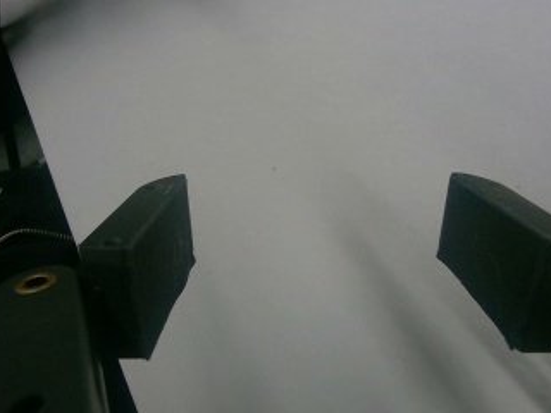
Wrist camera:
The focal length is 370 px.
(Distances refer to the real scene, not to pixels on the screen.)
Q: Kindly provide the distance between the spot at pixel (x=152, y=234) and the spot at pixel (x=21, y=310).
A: 2.6 centimetres
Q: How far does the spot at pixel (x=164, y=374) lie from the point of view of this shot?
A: 16.4 centimetres
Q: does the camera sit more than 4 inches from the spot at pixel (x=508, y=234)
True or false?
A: false
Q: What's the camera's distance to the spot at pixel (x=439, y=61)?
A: 19.1 centimetres
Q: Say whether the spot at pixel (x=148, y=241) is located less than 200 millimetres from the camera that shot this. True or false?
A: true
